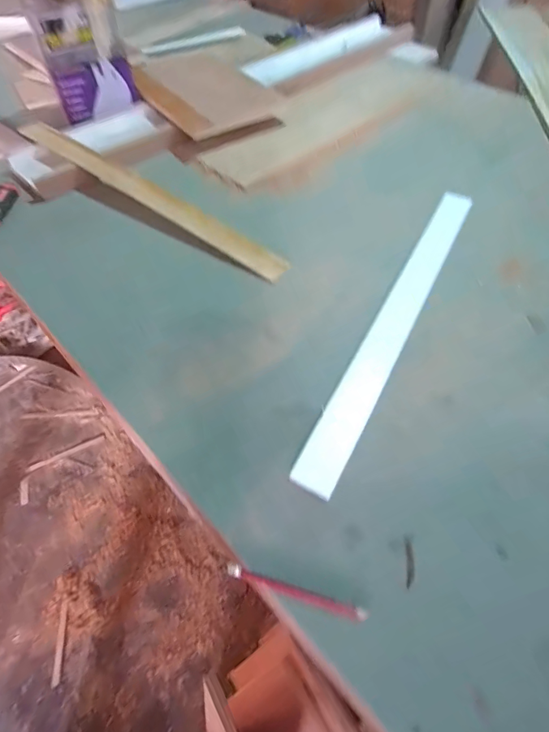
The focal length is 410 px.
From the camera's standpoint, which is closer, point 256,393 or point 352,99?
point 256,393

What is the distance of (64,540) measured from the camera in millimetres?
1209

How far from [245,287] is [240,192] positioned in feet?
0.901

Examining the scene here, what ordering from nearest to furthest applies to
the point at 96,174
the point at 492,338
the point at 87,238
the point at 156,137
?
the point at 492,338 < the point at 87,238 < the point at 96,174 < the point at 156,137

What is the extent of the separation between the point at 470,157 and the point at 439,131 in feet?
0.378

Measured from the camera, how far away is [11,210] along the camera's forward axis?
0.754m

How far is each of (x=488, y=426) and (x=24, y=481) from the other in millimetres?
1374

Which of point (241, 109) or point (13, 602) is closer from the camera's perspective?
point (241, 109)

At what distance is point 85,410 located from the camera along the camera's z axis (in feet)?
4.750

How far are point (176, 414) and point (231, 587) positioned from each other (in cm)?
81.9

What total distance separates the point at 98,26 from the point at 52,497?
4.060 ft

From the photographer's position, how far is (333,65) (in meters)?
1.126

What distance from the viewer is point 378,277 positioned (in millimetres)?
630

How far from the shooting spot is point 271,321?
602mm

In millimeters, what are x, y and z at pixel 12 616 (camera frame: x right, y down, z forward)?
(-705, 675, 1097)

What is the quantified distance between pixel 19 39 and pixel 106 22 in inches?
29.33

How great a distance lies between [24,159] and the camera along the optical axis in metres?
0.828

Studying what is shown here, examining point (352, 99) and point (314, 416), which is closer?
point (314, 416)

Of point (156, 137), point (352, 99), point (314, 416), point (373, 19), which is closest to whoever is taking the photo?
point (314, 416)

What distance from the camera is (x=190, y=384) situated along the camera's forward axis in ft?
1.762

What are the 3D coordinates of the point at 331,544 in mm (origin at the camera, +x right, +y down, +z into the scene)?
(58, 182, 417)

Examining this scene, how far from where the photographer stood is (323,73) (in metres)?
1.101

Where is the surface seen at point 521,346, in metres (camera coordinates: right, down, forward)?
(0.355, -0.028, 0.584)
